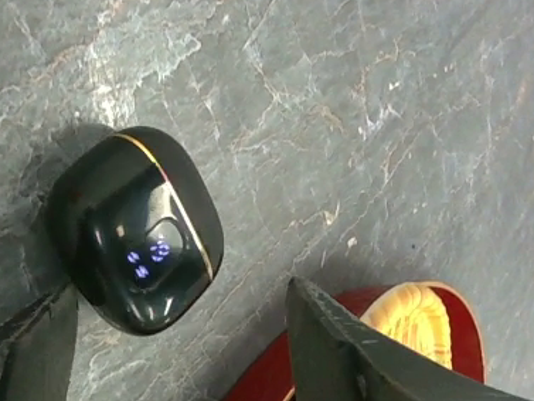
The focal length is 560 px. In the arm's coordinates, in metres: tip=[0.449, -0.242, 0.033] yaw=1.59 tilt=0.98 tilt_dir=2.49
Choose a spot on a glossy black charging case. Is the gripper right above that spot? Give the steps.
Glossy black charging case: pixel (132, 220)
Where the gripper would land: (180, 291)
Gap right in the image: about -0.017 m
Gap up in the image: about 0.021 m
Image right, in the arm's axes = (cos(yaw), sin(yaw)) = (cos(1.59), sin(1.59)) = (-0.019, 1.000)
Image up, in the arm's axes = (-sin(yaw), cos(yaw)) = (-1.000, -0.019)
Move = gap right * image right + gap up * image up = -0.017 * (-0.019, 1.000) + 0.021 * (-1.000, -0.019) = (-0.021, -0.017) m
New position = tip + move = (0.449, -0.242) + (-0.021, -0.017) = (0.428, -0.259) m
Length of the move = sqrt((-0.021)^2 + (-0.017)^2) = 0.027 m
Lined up (within 0.02 m)? 0.027 >= 0.02, so no
